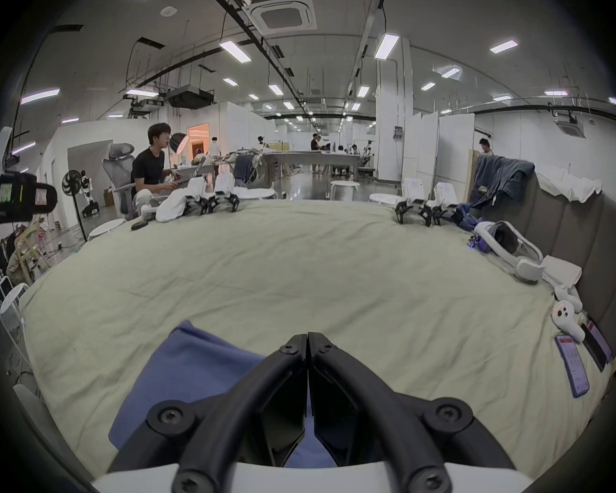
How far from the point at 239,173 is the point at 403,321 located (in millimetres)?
2342

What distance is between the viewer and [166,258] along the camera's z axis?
446mm

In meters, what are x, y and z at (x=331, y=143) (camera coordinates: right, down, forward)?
(0.843, -3.719, 6.416)

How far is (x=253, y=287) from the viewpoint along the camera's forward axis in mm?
349

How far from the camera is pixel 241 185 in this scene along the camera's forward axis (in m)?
2.335

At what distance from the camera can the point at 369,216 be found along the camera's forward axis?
0.768 meters

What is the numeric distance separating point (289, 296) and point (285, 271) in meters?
0.082

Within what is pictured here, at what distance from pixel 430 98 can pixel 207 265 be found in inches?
331.67

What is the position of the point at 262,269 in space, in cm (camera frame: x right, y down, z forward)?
(-9.7, 4.9, 40.7)

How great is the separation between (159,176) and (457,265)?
218.5 cm

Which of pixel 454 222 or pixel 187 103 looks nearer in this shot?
pixel 454 222

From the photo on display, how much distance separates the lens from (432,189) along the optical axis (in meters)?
3.153

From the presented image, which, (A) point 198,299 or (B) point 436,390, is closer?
(B) point 436,390

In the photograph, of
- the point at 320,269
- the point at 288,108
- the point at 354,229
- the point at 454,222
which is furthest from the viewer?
the point at 288,108

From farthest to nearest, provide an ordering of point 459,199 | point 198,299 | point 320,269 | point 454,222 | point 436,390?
1. point 459,199
2. point 454,222
3. point 320,269
4. point 198,299
5. point 436,390

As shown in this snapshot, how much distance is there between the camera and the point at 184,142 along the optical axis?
17.221ft

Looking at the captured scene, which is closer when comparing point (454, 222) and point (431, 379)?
point (431, 379)

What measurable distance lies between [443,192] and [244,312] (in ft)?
2.904

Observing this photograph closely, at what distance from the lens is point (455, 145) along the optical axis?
2.445 m

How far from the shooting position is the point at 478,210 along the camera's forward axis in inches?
28.40

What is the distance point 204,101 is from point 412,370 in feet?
26.673

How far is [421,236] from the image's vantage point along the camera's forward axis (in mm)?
586

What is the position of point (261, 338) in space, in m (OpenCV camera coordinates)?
(-0.064, 0.126, 0.245)
